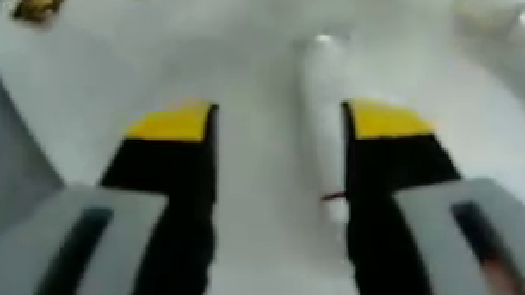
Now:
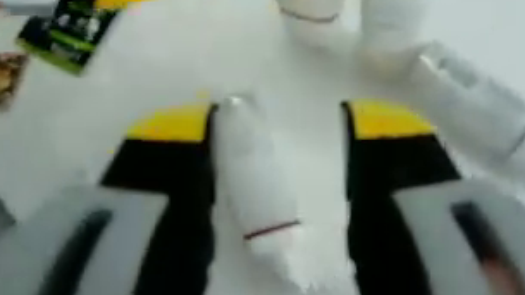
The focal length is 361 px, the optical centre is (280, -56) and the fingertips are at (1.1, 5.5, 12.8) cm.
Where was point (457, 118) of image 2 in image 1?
out of view
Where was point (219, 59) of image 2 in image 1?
out of view
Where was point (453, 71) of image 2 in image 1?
out of view
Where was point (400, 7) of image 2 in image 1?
out of view
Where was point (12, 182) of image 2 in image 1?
[43, 110]
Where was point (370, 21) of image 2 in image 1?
out of view
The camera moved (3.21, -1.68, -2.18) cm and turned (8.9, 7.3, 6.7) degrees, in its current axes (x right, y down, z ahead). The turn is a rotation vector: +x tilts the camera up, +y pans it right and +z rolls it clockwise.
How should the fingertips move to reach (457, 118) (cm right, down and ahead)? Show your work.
In image 1: out of view, so can't triangulate
Depth ≈ 16.7 cm
Right of the camera ≈ 9.9 cm
Down from the camera ≈ 9.7 cm
From the fingertips = (right, down, depth) - fingertips = (9.9, 9.7, 16.7) - (1.1, 5.5, 12.8) = (8.8, 4.2, 3.9) cm
If I closed now, would that point be between the fingertips? no
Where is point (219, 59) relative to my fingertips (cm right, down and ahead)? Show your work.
In image 1: out of view, so can't triangulate
Depth ≈ 24.5 cm
Right of the camera ≈ -4.3 cm
Down from the camera ≈ 8.2 cm
From the fingertips = (right, down, depth) - fingertips = (-4.3, 8.2, 24.5) - (1.1, 5.5, 12.8) = (-5.4, 2.7, 11.7) cm
If I closed now, would that point be between the fingertips? no
